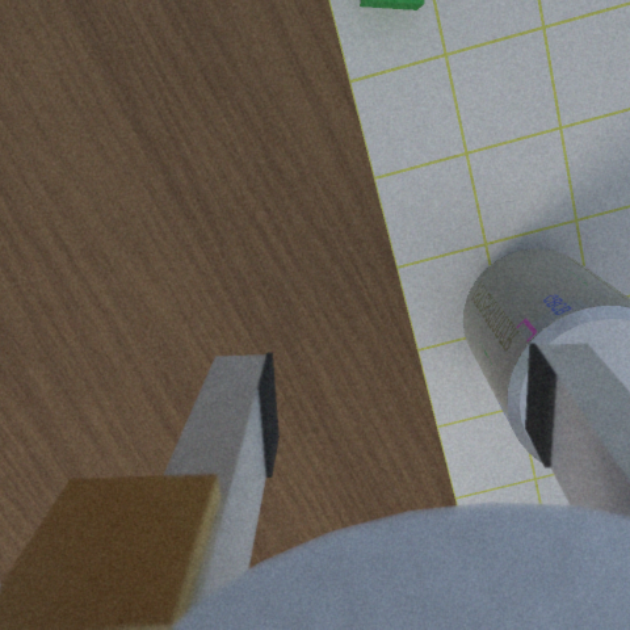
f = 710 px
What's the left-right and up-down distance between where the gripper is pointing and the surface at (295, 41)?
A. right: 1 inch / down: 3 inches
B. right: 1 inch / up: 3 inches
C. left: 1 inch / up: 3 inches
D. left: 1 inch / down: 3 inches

C.

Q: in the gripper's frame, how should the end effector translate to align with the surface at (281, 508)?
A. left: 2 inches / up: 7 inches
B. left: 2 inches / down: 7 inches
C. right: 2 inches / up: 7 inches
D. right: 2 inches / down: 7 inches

B.

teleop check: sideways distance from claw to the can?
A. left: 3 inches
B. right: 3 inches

B.

